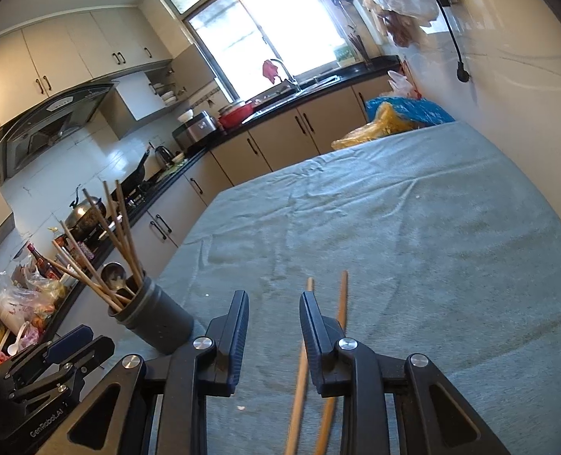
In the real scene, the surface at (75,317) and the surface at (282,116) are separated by 1545 millimeters, point to point.
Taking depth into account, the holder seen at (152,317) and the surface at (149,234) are 1004 millimeters apart.
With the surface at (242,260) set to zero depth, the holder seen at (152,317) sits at -128 millimeters.
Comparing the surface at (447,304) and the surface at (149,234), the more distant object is the surface at (149,234).
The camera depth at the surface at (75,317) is 650 millimeters.
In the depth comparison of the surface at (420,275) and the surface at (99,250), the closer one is the surface at (420,275).
